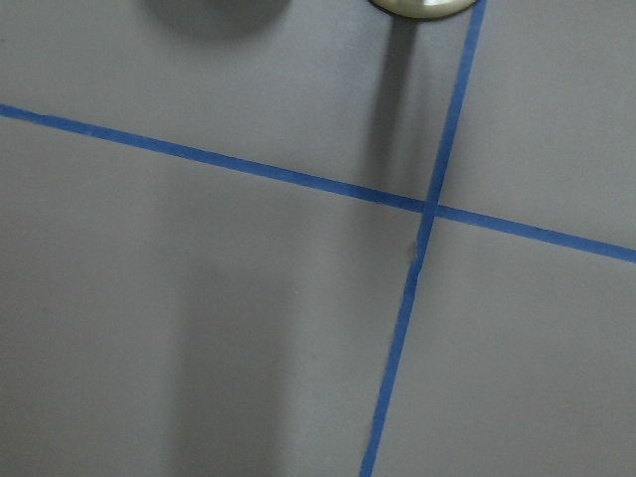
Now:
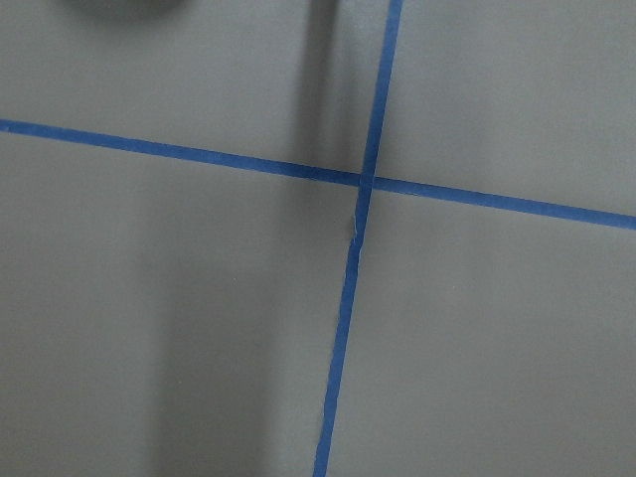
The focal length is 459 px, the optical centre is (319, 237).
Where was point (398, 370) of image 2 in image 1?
[447, 391]
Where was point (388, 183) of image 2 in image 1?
[451, 212]
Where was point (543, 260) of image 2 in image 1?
[593, 298]
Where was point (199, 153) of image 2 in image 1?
[272, 169]
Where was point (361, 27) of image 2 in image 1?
[436, 61]
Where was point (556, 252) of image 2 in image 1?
[606, 291]
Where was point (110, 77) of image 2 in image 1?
[193, 90]
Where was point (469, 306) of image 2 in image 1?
[519, 336]
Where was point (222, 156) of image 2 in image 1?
[293, 174]
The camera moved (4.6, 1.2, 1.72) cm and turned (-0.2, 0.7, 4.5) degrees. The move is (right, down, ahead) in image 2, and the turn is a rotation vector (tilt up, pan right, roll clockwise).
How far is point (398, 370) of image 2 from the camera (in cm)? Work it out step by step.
In image 1: (447, 391)
Lens distortion: small
Without the rotation = (447, 391) rotated by (0.2, -0.7, -4.5) degrees = (452, 378)
Parallax in x = 452 - 398 = 54 px
Pixels from centre = 452 - 319 = 133 px
Depth = (focal length × move right - pixels from centre × move ahead) / parallax = (459 × 4.6 - 133 × 1.72) / 54 = (2111.4 - 228.76) / 54 = 1882.64 / 54 = 34.9 cm
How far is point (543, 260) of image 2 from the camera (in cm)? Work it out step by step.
In image 1: (593, 298)
Lens distortion: small
Without the rotation = (593, 298) rotated by (0.2, -0.7, -4.5) degrees = (589, 275)
Parallax in x = 589 - 543 = 46 px
Pixels from centre = 589 - 319 = 270 px
Depth = (focal length × move right - pixels from centre × move ahead) / parallax = (459 × 4.6 - 270 × 1.72) / 46 = (2111.4 - 464.4) / 46 = 1647 / 46 = 35.8 cm
